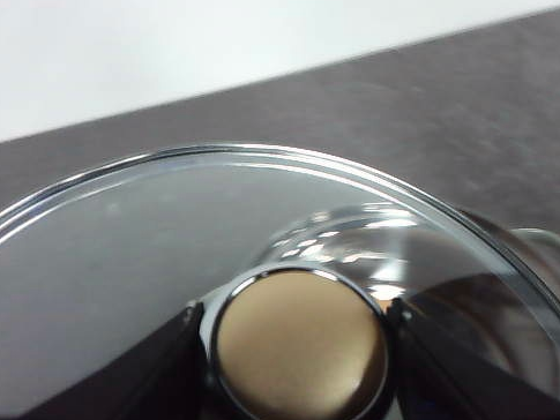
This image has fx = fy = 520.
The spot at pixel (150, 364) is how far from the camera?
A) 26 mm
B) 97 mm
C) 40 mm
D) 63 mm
B) 97 mm
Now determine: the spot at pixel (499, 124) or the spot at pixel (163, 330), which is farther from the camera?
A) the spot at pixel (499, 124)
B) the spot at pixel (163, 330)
A) the spot at pixel (499, 124)
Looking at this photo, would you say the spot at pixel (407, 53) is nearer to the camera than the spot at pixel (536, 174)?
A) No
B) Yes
A) No
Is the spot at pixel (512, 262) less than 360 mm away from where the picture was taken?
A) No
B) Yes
B) Yes
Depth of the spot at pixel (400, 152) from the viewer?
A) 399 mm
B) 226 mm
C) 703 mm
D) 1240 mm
C) 703 mm
